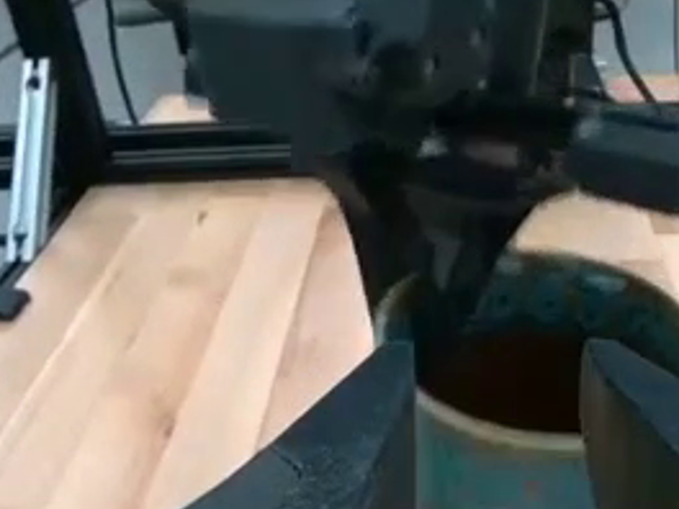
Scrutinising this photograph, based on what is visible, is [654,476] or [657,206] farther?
[657,206]

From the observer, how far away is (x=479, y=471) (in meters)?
0.209

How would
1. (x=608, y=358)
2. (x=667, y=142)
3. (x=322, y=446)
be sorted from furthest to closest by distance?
(x=667, y=142) → (x=608, y=358) → (x=322, y=446)

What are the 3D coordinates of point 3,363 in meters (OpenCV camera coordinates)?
(-0.192, 0.063, 0.510)

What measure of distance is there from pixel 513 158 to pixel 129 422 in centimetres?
29.9

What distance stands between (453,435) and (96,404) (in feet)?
1.001

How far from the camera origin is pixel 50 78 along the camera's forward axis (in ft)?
2.093

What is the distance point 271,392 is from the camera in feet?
1.506

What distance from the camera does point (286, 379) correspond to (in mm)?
466

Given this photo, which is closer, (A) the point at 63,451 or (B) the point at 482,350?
(B) the point at 482,350

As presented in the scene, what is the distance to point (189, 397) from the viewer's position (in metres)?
0.464

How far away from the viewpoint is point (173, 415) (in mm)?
453

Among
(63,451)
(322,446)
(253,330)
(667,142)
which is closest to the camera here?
(322,446)

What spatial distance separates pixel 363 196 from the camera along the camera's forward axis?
0.256 meters

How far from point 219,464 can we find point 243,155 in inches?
12.33

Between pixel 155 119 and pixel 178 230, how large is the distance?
19.2cm

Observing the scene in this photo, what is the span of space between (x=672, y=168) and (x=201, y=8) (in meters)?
0.115

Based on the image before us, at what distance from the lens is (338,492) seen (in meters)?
0.068

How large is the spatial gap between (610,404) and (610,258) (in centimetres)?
45.7

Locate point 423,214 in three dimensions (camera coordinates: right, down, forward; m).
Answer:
(0.026, -0.012, 0.256)

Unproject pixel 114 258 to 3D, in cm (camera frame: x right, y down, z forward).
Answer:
(-15.3, 0.2, 59.8)

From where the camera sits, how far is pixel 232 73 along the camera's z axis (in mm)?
198

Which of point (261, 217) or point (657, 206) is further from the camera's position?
point (261, 217)
